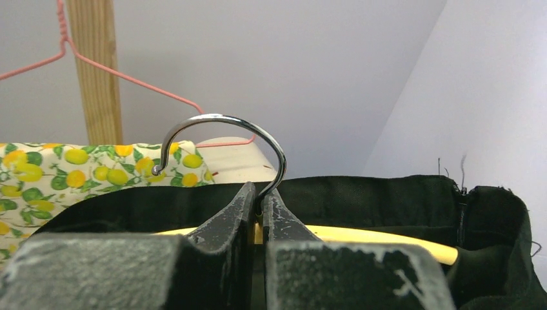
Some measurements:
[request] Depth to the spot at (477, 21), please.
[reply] Approximately 63.0 centimeters.
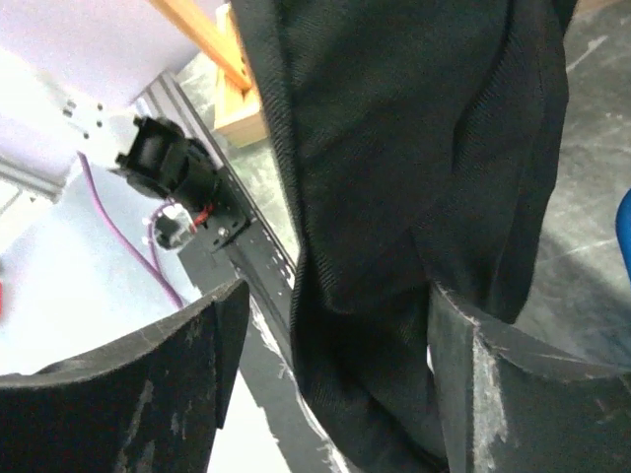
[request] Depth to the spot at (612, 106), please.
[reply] Approximately 40.6 centimeters.
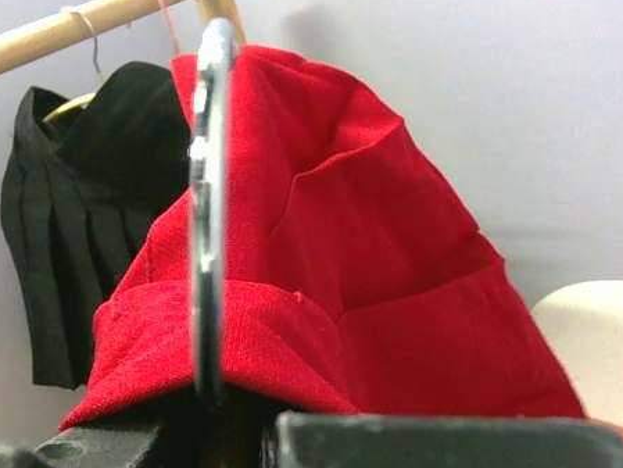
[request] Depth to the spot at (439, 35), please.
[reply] Approximately 61.4 centimeters.
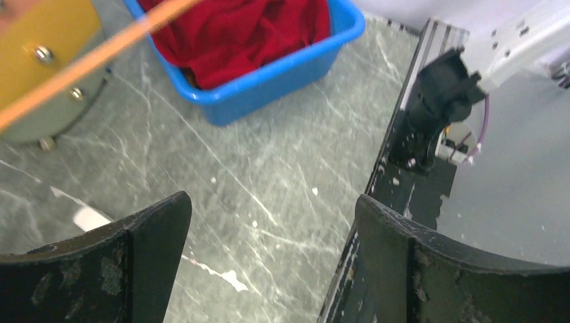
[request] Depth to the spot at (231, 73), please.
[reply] Approximately 38.0 centimeters.
